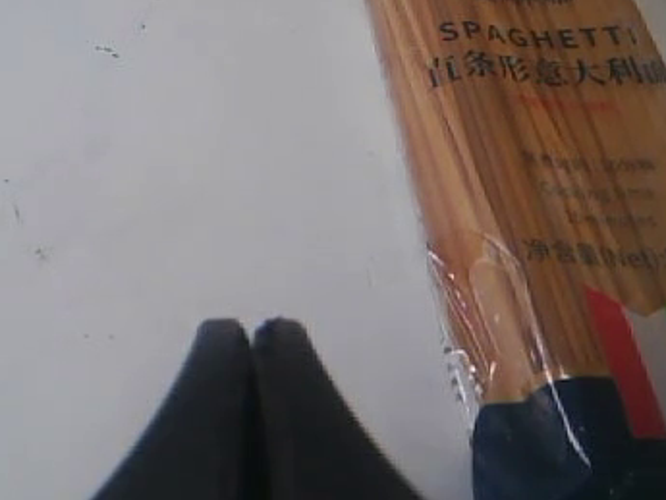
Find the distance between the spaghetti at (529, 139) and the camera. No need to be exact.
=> Around 228 millimetres.
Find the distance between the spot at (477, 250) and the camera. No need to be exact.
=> Around 201 millimetres.
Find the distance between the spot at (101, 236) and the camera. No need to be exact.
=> Around 267 millimetres.
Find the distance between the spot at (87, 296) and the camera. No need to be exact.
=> Around 256 millimetres.
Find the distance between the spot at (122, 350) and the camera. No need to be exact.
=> Around 248 millimetres.
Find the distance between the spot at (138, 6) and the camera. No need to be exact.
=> Around 323 millimetres.
